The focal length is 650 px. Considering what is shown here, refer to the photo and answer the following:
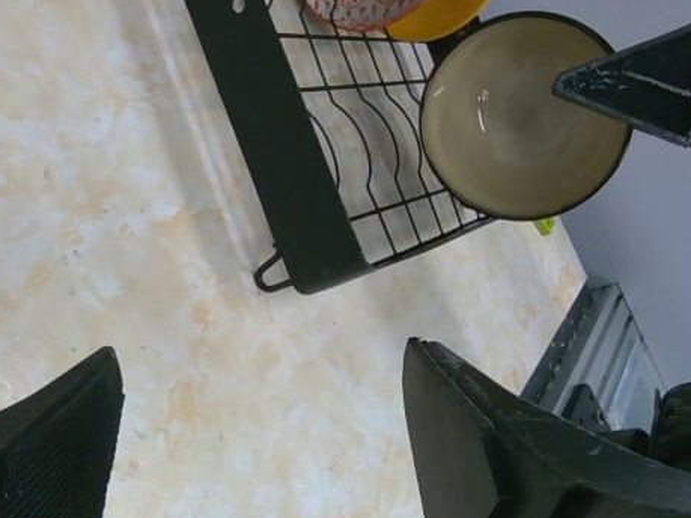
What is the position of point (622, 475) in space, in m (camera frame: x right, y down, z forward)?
(0.032, 0.025, 0.078)

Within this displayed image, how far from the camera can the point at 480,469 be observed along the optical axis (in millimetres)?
99

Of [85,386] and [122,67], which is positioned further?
[122,67]

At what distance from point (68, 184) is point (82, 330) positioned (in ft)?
0.231

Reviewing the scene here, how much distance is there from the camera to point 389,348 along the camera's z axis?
17.72 inches

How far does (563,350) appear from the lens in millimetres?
671

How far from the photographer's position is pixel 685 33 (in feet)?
1.211

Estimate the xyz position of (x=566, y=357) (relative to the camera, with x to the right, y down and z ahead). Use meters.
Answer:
(0.216, 0.098, 0.669)

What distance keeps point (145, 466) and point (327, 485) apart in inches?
4.73

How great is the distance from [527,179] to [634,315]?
46.7 centimetres

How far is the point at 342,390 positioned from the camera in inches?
15.79

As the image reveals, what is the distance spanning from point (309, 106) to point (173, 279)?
0.189 m

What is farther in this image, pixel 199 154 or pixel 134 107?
pixel 199 154

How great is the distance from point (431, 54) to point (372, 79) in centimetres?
7.5

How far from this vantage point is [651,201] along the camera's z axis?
766mm

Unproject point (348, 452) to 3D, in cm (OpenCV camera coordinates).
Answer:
(0.1, 11.5, 38.8)

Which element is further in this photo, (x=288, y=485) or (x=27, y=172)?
(x=288, y=485)

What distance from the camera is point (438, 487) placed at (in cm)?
12.2

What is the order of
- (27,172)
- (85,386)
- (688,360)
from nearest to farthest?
(85,386) < (27,172) < (688,360)

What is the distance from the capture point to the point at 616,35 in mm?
718

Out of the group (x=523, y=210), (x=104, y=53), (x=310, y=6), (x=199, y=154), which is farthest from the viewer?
(x=310, y=6)

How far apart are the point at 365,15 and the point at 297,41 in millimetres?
56

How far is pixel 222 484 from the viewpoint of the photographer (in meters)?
0.313
